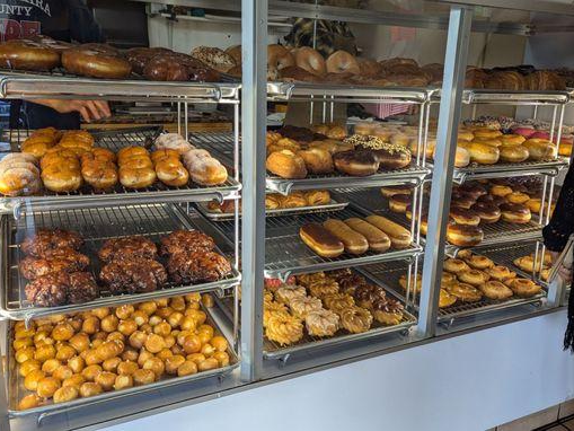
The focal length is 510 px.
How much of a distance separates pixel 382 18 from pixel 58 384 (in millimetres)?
2181

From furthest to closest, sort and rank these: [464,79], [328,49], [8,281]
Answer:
1. [328,49]
2. [464,79]
3. [8,281]

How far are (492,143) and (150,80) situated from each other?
5.81 feet

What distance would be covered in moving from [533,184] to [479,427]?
1484mm

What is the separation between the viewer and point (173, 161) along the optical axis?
1888 mm

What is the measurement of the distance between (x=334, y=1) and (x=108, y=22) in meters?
1.24

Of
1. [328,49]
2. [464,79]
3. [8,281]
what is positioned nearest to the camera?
[8,281]

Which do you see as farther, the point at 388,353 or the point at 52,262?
the point at 388,353

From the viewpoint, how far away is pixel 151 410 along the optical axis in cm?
175

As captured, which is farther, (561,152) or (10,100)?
(561,152)

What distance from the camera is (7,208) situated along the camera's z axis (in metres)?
1.52

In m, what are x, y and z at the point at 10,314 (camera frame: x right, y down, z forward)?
(-0.86, 0.31, 1.57)

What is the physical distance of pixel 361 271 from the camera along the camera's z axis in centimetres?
275

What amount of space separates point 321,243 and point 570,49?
1.81 m

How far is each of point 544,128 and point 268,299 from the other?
1.90 m

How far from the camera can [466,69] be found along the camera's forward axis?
211 centimetres

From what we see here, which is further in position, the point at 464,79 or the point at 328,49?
the point at 328,49

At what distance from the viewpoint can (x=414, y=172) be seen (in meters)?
2.25

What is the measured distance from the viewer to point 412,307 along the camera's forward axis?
97.5 inches

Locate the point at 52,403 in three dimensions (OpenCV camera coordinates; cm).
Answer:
(-78, 62, 167)

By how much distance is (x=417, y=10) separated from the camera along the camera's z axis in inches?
92.0

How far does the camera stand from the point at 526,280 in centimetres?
279

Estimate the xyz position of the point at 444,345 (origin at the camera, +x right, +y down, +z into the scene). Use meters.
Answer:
(0.72, 0.59, 2.34)
